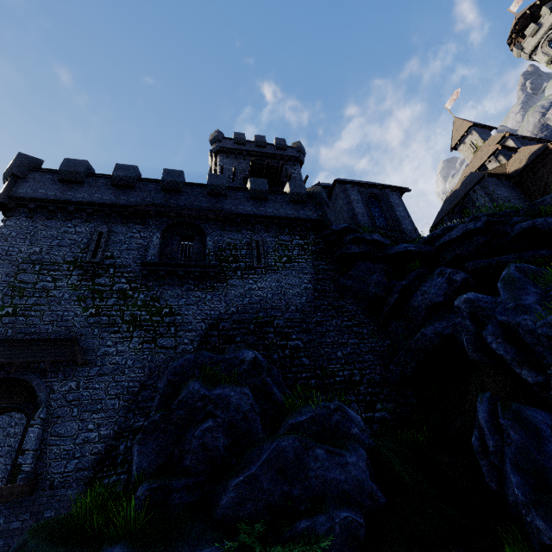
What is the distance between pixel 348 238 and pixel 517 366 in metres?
11.6

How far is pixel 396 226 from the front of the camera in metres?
22.2

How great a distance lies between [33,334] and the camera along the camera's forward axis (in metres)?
12.8

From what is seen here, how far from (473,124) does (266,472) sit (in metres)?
47.6

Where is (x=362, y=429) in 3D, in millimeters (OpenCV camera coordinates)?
(3069, 5452, 9773)

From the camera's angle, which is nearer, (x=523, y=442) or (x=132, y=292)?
(x=523, y=442)

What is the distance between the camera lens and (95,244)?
1578cm

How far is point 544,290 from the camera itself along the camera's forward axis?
9.83m

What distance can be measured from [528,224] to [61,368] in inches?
945

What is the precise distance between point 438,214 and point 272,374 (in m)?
25.9

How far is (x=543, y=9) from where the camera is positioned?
43.6 m

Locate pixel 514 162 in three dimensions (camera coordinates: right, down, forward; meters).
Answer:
(21.39, -10.17, 24.75)

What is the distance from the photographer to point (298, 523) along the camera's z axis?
6535mm

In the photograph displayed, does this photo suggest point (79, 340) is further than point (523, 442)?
Yes

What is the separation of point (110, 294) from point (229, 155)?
23.2 metres

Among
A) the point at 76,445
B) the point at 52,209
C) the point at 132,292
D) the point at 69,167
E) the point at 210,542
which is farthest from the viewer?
the point at 69,167

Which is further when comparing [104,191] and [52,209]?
[104,191]

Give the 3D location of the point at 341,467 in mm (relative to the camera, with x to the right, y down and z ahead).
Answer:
(1809, 5308, 7668)

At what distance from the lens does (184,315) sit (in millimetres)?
14734

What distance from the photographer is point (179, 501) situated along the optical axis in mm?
7430

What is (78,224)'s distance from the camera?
16.4 metres

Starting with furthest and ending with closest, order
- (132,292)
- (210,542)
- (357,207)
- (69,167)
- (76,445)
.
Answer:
1. (357,207)
2. (69,167)
3. (132,292)
4. (76,445)
5. (210,542)

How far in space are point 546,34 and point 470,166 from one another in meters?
34.1
